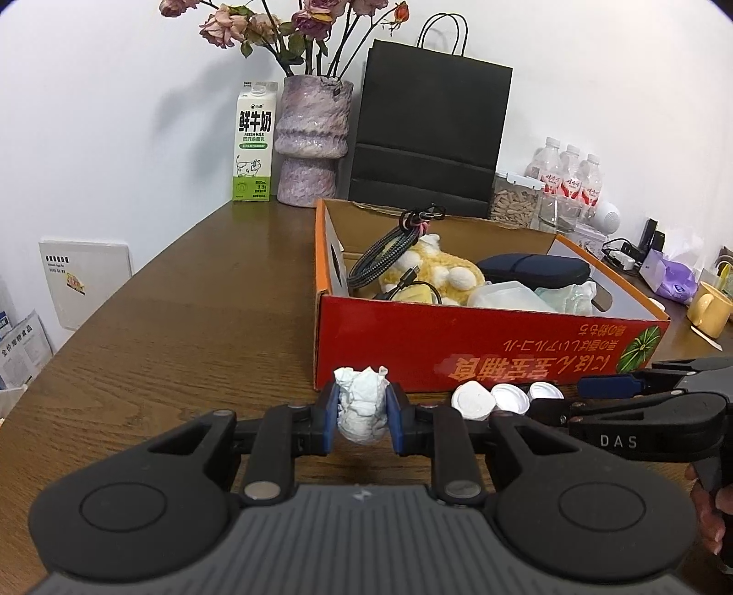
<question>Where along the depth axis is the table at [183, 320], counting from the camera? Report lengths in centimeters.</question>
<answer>About 26.2 cm from the camera.</answer>
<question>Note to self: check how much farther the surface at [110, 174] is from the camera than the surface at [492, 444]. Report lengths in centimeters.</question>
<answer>Around 55.4 cm, I think.</answer>
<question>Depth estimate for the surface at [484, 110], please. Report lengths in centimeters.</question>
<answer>Looks like 50.0 cm.</answer>
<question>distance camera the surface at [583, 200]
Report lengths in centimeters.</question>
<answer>63.0 cm from the camera.</answer>
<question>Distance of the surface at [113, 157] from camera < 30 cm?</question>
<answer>no</answer>
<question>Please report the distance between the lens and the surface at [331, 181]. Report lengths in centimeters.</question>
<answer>Its depth is about 59.9 cm.</answer>
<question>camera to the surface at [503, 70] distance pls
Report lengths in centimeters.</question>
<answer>Estimated at 45.5 cm.</answer>
